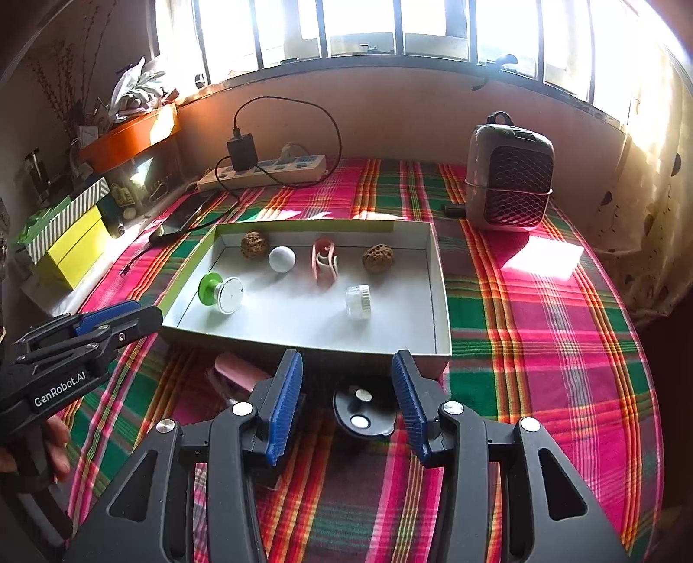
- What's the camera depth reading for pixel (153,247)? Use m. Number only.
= 0.336
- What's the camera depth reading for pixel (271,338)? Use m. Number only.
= 0.212
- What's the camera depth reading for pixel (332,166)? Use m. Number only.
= 0.470
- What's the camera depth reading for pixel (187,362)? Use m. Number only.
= 0.199
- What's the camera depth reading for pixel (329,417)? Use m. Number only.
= 0.165
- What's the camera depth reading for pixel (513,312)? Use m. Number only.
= 0.210
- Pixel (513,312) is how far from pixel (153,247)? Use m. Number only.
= 0.480
